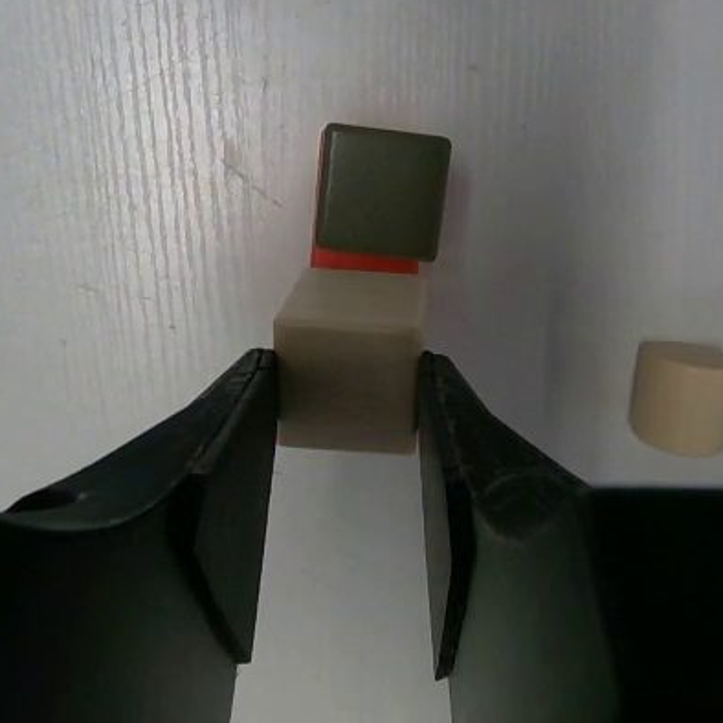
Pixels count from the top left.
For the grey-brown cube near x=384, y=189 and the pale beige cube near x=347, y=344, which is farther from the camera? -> grey-brown cube
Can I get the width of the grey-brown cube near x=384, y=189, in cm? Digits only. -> 2.9
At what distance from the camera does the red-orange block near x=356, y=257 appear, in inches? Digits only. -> 6.7
